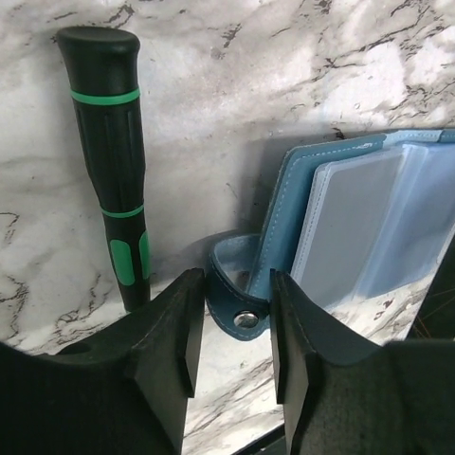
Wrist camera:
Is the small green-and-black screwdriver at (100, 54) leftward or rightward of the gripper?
left
